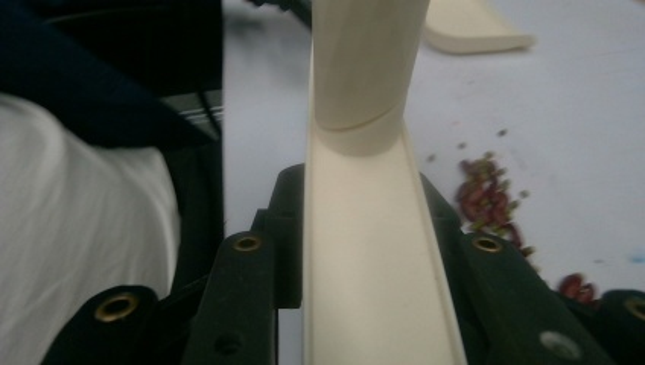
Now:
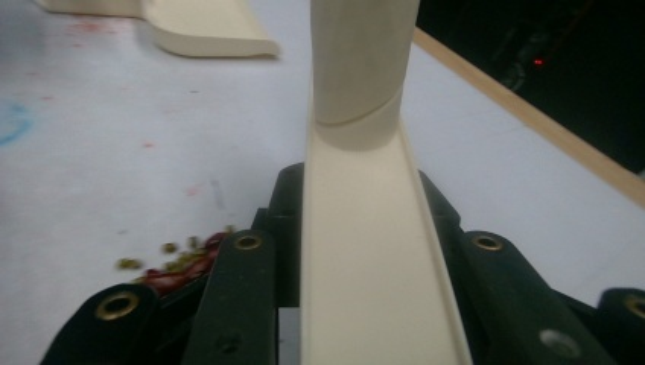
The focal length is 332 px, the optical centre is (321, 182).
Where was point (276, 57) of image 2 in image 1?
[526, 48]
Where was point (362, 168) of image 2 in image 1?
moved
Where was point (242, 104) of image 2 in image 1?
[512, 91]
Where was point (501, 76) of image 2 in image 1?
out of view
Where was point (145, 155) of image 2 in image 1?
[457, 130]
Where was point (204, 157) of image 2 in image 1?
[498, 133]
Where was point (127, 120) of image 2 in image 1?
[434, 105]
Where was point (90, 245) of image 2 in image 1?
[448, 185]
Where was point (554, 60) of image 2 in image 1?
out of view
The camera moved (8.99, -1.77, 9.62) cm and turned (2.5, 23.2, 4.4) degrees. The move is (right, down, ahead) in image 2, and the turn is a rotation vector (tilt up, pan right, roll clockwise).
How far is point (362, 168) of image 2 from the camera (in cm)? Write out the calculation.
Match in image 1: it moved, so can't triangulate
Depth by eye ≈ 9.2 cm
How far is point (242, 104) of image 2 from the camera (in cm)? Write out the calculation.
Match in image 1: (512, 91)
Lens distortion: small
With the camera's turn undone = (512, 91) rotated by (-2.5, -23.2, -4.4) degrees = (353, 109)
Parallax in x = 353 - 242 = 111 px
Pixels from centre = 353 - 321 = 32 px
Depth = (focal length * move right - pixels from centre * move ahead) / parallax = (332 * 8.99 - 32 * 9.62) / 111 = (2984.68 - 307.84) / 111 = 2676.84 / 111 = 24.1 cm
